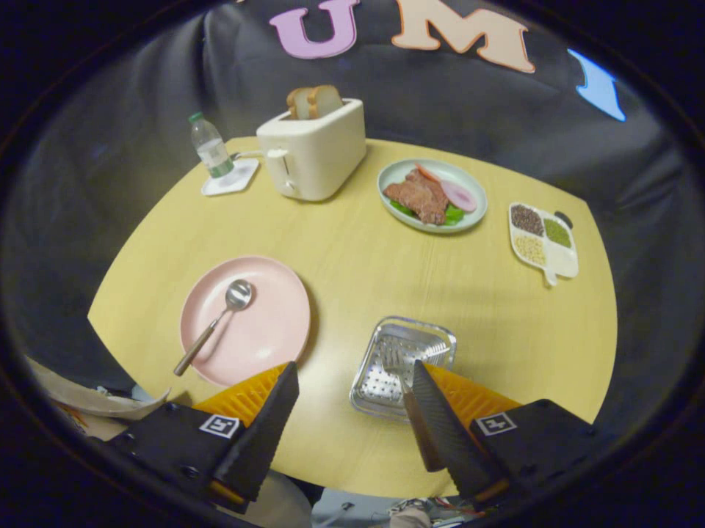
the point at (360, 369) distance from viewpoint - 25.8 centimeters
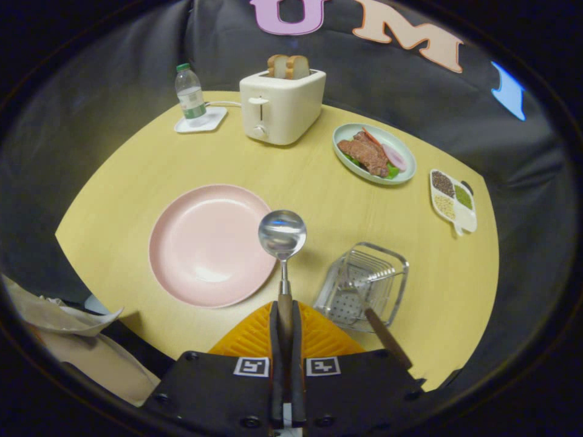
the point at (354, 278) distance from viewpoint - 27.7 centimeters
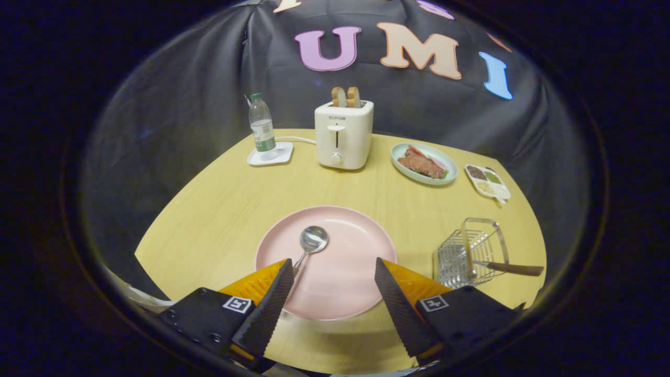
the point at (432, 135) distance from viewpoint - 63.3 centimeters
